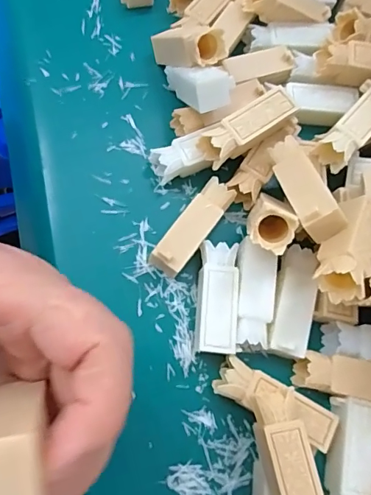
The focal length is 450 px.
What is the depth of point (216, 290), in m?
0.24
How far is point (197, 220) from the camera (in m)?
0.26
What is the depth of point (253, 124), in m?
0.26
